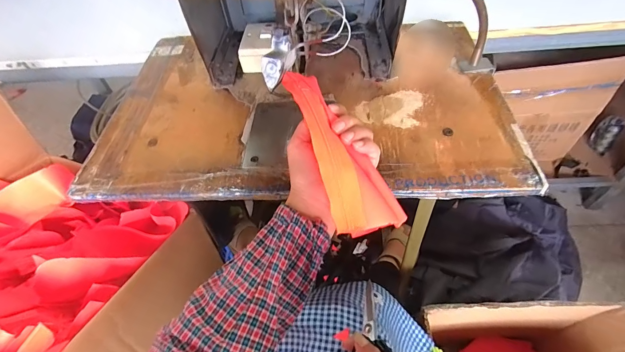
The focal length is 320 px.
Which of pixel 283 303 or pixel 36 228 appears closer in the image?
pixel 283 303

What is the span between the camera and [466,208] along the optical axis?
45.31 inches

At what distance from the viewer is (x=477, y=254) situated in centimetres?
103.4

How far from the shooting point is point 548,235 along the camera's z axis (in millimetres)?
1068

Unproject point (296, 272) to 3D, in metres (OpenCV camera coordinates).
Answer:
(-0.015, 0.091, 0.302)

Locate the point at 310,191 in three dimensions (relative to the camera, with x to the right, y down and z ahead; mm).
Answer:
(-3, 16, 326)

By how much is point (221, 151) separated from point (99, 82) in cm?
123.2

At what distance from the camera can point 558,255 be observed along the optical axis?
1041 millimetres

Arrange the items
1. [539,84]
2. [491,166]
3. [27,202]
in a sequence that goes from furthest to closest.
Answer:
[539,84]
[27,202]
[491,166]

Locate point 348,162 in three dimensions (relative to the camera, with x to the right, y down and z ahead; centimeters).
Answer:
(3.4, -1.2, 29.9)

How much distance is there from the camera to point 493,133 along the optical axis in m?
0.431

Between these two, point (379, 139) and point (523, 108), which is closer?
point (379, 139)

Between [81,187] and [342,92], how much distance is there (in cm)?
39.7

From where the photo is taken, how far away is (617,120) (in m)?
1.018

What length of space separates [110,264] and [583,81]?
1.138 metres

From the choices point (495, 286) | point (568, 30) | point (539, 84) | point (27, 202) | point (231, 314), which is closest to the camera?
point (231, 314)

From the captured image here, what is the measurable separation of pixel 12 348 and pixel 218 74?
434 mm

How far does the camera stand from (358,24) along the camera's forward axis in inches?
23.79

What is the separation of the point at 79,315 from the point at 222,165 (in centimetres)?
24.0

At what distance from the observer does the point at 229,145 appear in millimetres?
452

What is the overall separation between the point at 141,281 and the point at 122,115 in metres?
0.261

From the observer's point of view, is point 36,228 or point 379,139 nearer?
point 379,139

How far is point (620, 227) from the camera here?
114.6cm
